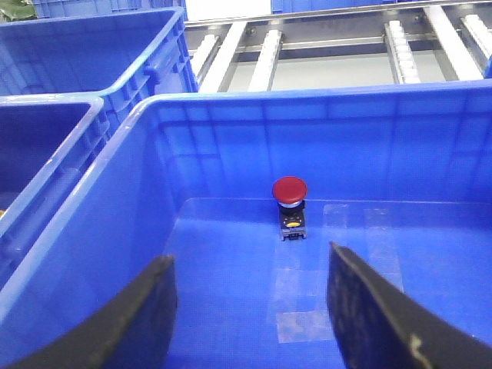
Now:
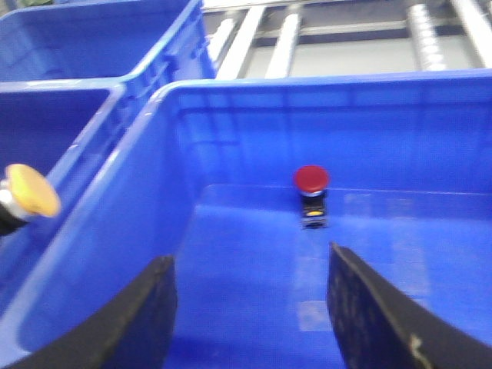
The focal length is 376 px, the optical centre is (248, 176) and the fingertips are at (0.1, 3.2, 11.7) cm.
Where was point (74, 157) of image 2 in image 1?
[50, 172]
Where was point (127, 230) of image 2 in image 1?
[105, 244]
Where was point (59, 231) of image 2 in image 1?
[33, 244]
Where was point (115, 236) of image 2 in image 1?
[92, 250]
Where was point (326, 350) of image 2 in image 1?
[302, 362]
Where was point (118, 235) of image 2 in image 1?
[95, 249]
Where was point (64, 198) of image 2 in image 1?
[40, 213]
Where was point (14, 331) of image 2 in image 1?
out of view
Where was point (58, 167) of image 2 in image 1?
[34, 182]
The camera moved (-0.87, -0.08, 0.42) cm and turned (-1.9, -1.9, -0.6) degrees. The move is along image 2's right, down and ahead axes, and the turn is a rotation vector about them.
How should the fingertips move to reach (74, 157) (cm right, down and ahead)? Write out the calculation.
In image 1: (50, 172)
Lens distortion: small
Corrected for the turn = (50, 172) rotated by (1.9, 1.9, 0.6) degrees = (66, 158)
Parallax in x = 66 − 74 = -8 px, too small to triangulate
Estimated depth ≈ 32.7 cm
Right of the camera = (x − centre x) × depth ÷ focal length = (74 − 248) × 32.7 ÷ 376 = -15.1 cm
Down from the camera = (y − centre y) × depth ÷ focal length = (157 − 176) × 32.7 ÷ 376 = -1.7 cm
From the fingertips = (right, down, depth) − fingertips = (-15.1, -1.7, 32.7) − (0.1, 3.2, 11.7) = (-15.2, -4.9, 21.0) cm
Between the fingers? no
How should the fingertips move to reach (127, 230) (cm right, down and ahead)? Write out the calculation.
In image 1: (105, 244)
Lens distortion: small
Corrected for the turn = (105, 244) rotated by (1.9, 1.9, 0.6) degrees = (119, 229)
Parallax in x = 119 − 127 = -8 px, too small to triangulate
Estimated depth ≈ 34.9 cm
Right of the camera = (x − centre x) × depth ÷ focal length = (127 − 248) × 34.9 ÷ 376 = -11.2 cm
Down from the camera = (y − centre y) × depth ÷ focal length = (230 − 176) × 34.9 ÷ 376 = 5.0 cm
From the fingertips = (right, down, depth) − fingertips = (-11.2, 5.0, 34.9) − (0.1, 3.2, 11.7) = (-11.3, 1.8, 23.2) cm
Between the fingers? no
